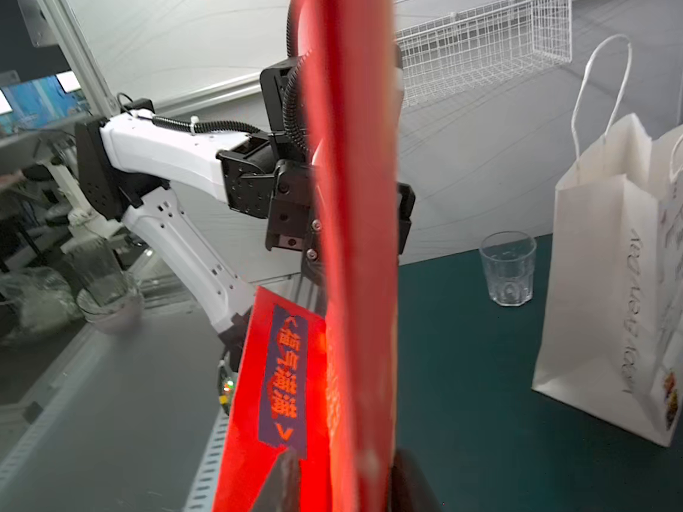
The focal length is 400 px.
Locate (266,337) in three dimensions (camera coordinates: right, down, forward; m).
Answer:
(-0.043, 0.044, 0.236)

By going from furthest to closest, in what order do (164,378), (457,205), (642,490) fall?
(457,205) → (164,378) → (642,490)

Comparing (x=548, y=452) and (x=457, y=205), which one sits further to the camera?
(x=457, y=205)

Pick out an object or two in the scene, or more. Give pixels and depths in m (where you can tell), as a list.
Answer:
- paper bag (348, 204)
- white bag (622, 278): 0.401 m
- clear tumbler (508, 267)

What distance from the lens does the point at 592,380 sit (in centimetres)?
47.1

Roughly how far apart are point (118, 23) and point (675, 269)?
2.826ft

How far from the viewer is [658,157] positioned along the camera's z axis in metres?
0.43

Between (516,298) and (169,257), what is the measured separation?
1.726ft

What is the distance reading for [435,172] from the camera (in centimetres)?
77.6

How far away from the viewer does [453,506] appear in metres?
0.44

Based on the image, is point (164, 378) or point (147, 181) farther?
point (164, 378)

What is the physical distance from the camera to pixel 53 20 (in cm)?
68.1

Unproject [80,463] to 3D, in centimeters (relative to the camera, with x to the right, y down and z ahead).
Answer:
(-39.3, 29.1, 61.4)

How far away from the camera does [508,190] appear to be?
78.5cm

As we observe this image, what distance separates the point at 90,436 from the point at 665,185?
2.683 feet

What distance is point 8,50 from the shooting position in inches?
28.46

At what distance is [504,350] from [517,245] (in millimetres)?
171

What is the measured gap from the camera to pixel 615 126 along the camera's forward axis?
46.8cm
